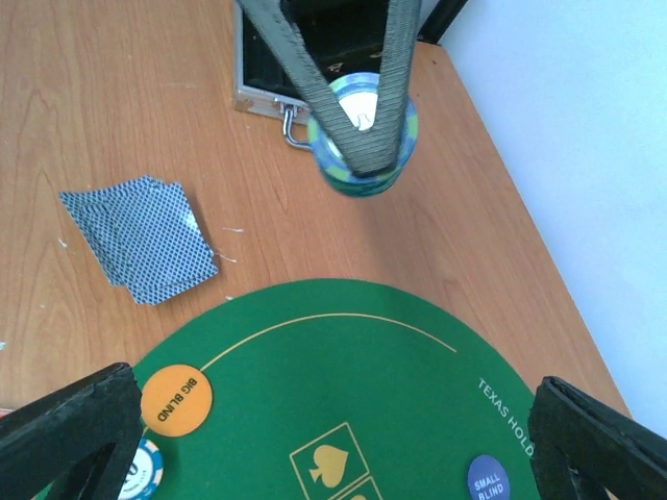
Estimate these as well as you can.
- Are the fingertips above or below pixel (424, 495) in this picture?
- above
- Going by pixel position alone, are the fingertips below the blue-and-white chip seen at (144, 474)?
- no
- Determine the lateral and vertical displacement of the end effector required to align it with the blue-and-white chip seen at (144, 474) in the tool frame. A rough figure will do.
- left by 12 cm / down by 16 cm
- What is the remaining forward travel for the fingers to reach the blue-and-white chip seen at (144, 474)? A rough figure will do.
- 8 cm
